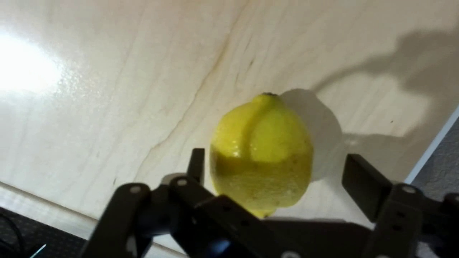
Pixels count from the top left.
Query: Tell me the distance between the camera and the lemon at pixel (260, 143).
1) 25 in 2) 12 in 3) 3 in 4) 6 in
Result: 4
Query: Does the lemon at pixel (260, 143) have a width larger than 2 in?
1) No 2) Yes
Result: 2
